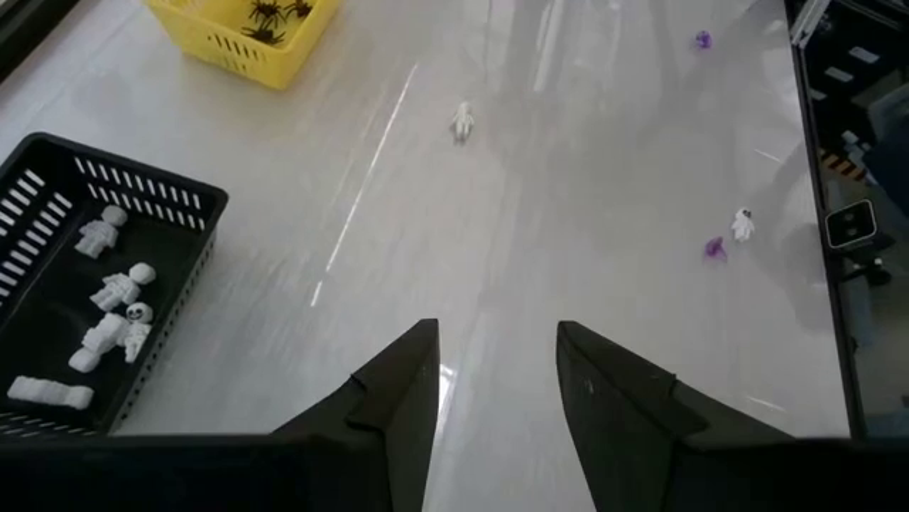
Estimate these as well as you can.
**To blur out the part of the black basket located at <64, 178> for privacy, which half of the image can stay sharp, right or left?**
right

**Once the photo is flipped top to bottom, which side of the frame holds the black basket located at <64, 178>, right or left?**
left

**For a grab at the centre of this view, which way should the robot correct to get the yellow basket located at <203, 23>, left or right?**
left

